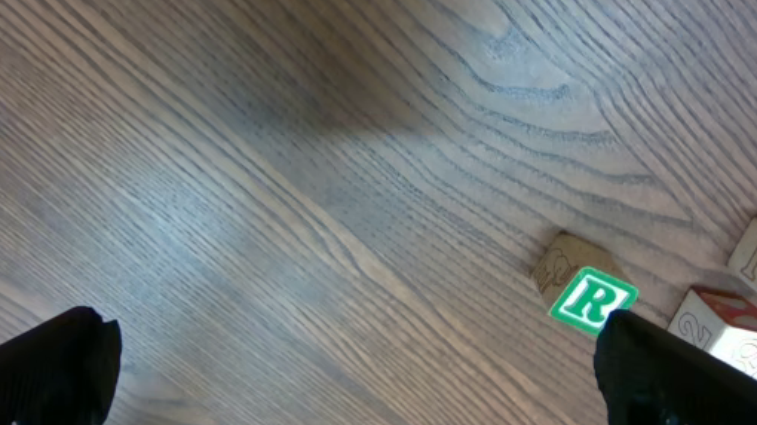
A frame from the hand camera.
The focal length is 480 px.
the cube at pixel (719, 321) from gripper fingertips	22.1 cm
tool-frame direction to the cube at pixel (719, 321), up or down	down
